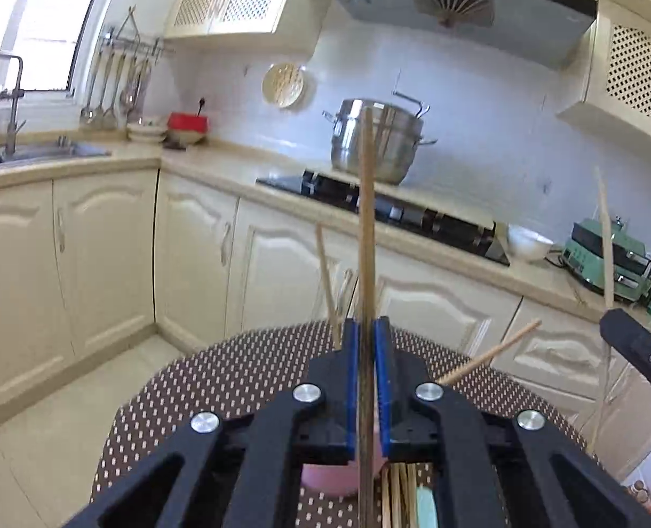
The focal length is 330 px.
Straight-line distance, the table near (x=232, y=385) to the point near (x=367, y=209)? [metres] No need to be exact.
0.28 m
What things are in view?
A black gripper, wooden sticks, a pink container, a patterned round table, a metal pot on a stovetop, cabinets, a sink, hanging utensils, bowls and a green appliance.
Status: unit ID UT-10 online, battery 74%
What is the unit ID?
The unit ID is UT-10.
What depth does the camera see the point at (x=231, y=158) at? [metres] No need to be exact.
1.29 m
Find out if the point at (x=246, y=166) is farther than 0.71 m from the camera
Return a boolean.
true
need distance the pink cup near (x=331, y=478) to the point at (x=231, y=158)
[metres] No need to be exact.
1.29 m
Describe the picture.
A black gripper holds an upright wooden stick over a round table with a dotted brown cover, in a kitchen with cream cabinets and a metal pot on the stovetop.
